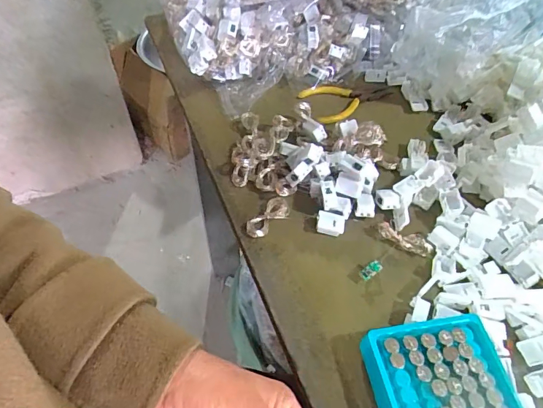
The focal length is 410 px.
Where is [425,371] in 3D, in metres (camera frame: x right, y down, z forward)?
(0.113, 0.122, 0.298)

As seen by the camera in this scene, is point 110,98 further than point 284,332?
Yes

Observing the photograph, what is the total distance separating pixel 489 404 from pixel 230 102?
40.8 cm

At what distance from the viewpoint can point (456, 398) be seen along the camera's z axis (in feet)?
0.94

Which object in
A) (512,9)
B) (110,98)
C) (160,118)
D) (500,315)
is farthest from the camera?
(160,118)

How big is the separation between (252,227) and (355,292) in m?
0.11

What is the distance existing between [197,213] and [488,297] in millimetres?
978

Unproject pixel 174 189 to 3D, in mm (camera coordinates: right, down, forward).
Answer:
(-315, -48, 1317)

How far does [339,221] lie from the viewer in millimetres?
398

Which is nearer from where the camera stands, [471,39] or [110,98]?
[471,39]

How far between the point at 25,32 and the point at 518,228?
100.8 cm

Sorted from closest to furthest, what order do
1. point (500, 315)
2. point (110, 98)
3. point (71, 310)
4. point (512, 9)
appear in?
point (71, 310), point (500, 315), point (512, 9), point (110, 98)

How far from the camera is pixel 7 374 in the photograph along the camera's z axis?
6.82 inches

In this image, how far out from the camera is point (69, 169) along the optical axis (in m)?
1.22

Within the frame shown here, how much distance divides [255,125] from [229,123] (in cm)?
4.9

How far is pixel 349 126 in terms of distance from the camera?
0.44 meters

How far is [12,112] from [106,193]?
0.38m

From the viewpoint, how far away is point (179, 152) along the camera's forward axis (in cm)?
133.5

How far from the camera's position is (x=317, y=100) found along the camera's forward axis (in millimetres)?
541

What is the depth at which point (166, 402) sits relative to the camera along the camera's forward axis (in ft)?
0.77

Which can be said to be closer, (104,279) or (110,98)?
(104,279)

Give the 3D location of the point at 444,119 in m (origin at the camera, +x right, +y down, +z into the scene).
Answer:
(0.209, -0.102, 0.493)

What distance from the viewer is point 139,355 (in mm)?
242
